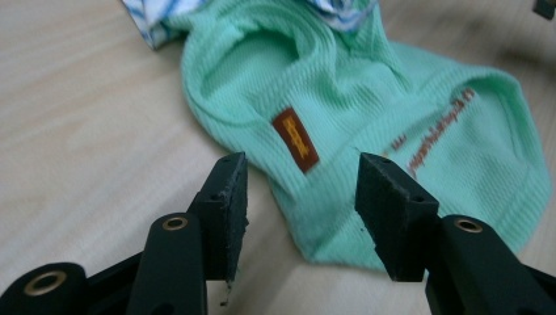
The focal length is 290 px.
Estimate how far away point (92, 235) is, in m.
0.109
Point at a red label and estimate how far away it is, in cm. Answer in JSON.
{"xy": [295, 139], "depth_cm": 13.5}
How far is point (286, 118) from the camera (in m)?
0.137
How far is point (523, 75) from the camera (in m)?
0.232
